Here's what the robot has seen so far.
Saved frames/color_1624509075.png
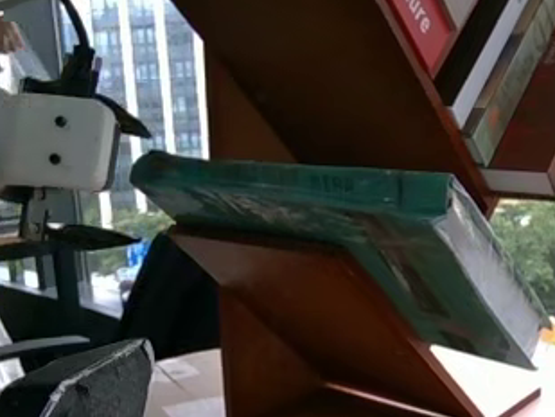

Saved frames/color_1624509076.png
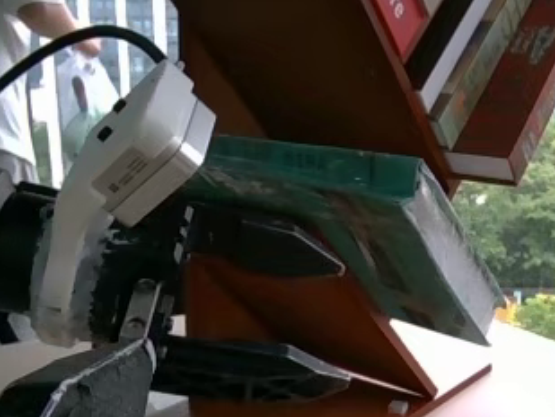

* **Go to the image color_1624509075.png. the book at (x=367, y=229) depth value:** 35.1 centimeters
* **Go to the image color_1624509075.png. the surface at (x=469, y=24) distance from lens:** 44.5 centimeters
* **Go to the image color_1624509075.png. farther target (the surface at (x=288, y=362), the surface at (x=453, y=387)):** the surface at (x=288, y=362)
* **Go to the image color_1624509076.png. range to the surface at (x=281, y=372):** 24.9 centimeters
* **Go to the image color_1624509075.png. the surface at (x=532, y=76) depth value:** 47.2 centimeters
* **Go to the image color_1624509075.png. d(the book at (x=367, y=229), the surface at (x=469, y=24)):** 17.2 centimeters
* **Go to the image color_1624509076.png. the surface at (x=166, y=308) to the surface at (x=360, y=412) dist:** 27.0 centimeters
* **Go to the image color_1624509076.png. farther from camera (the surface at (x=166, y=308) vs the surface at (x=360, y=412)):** the surface at (x=360, y=412)
